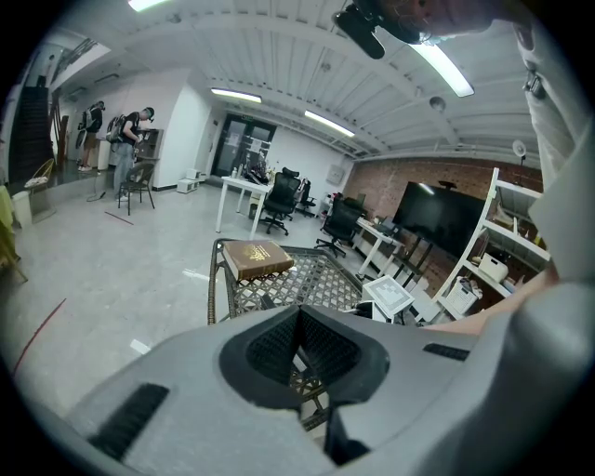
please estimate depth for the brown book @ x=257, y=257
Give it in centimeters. 44.6 centimeters or so.
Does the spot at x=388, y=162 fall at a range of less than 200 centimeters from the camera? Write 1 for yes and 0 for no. 0
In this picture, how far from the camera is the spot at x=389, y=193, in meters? I'd say 2.814 meters.
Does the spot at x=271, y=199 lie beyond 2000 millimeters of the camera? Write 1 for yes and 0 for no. 1
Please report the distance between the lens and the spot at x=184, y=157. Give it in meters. It's 2.651 meters away.
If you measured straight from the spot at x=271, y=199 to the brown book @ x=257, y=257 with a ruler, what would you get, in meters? Around 2.343 meters.
